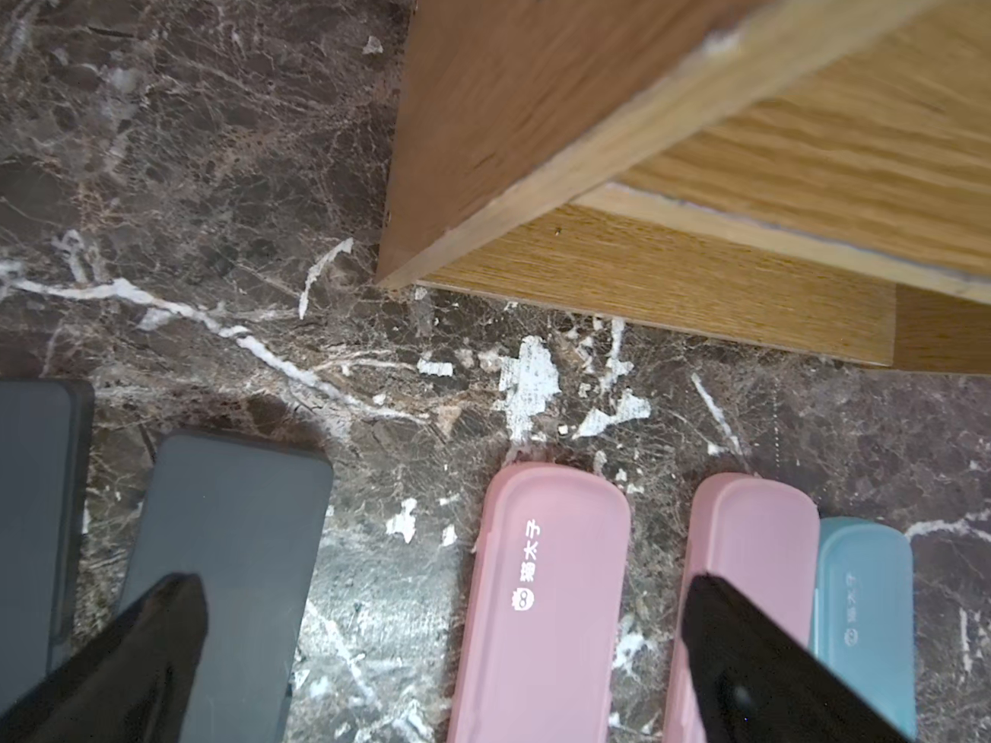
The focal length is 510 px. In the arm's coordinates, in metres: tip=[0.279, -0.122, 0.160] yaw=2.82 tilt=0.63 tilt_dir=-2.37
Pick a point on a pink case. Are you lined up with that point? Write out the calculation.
Pink case: at (532, 696)
Spot straight below the gripper: (341, 457)
Error right in the picture ≈ 0.086 m
Error up in the picture ≈ -0.102 m
Picture right, in the arm's axes = (cos(yaw), sin(yaw)) = (cos(2.82), sin(2.82)) = (-0.949, 0.316)
Picture up, in the arm's axes = (-sin(yaw), cos(yaw)) = (-0.316, -0.949)
Move = error right × picture right + error up × picture up = 0.086 × (-0.949, 0.316) + (-0.102) × (-0.316, -0.949) = (-0.049, 0.124) m
New position = tip + move = (0.279, -0.122) + (-0.049, 0.124) = (0.230, 0.002) m
Length of the move = √((-0.049)² + 0.124²) = 0.133 m
Lined up (within 0.02 m)? 0.133 ≥ 0.02, so no
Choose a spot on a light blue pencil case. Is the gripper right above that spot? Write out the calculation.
Light blue pencil case: at (862, 639)
Spot straight below the gripper: (341, 457)
Error right in the picture ≈ 0.290 m
Error up in the picture ≈ -0.107 m
Picture right, in the arm's axes = (cos(yaw), sin(yaw)) = (cos(2.82), sin(2.82)) = (-0.949, 0.316)
Picture up, in the arm's axes = (-sin(yaw), cos(yaw)) = (-0.316, -0.949)
Move = error right × picture right + error up × picture up = 0.290 × (-0.949, 0.316) + (-0.107) × (-0.316, -0.949) = (-0.241, 0.193) m
New position = tip + move = (0.279, -0.122) + (-0.241, 0.193) = (0.038, 0.071) m
Length of the move = √((-0.241)² + 0.193²) = 0.309 m
Lined up (within 0.02 m)? 0.309 ≥ 0.02, so no
